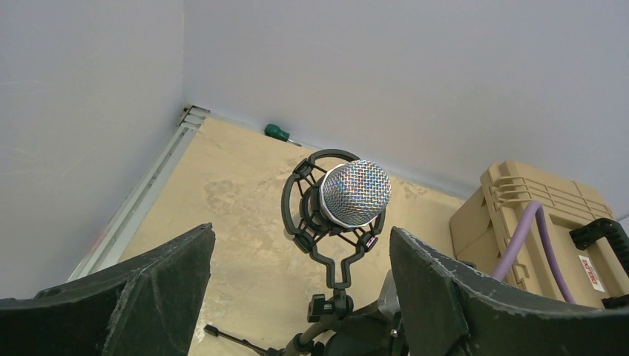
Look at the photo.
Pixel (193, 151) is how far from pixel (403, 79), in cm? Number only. 45.8
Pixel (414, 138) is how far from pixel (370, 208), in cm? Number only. 58.1
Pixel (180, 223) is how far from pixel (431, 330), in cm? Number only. 53.5
